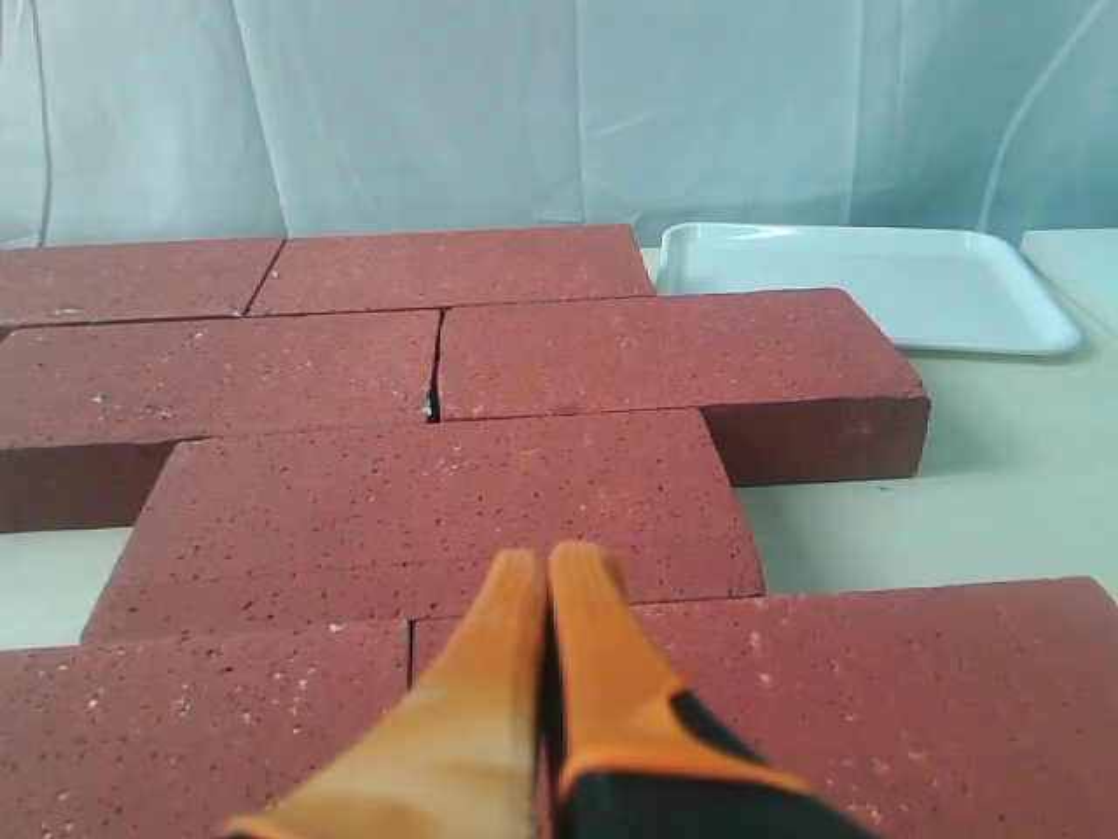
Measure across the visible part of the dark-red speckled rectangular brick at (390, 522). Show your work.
Real span ~ 23.4 cm
Edges: (130, 541), (735, 499)
Span in the image = sqrt((735 - 130)**2 + (541 - 499)**2) = 606 px
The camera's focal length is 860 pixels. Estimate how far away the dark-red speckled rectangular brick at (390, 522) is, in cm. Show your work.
Distance = focal length * real span / span in the image = 860 * 23.4 / 606 = 33.2 cm
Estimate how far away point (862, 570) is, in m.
0.380
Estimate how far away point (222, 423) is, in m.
0.401
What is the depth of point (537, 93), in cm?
67.7
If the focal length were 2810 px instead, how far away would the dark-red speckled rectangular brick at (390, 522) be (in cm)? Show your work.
Distance = focal length * real span / span in the image = 2810 * 23.4 / 606 = 108.5 cm
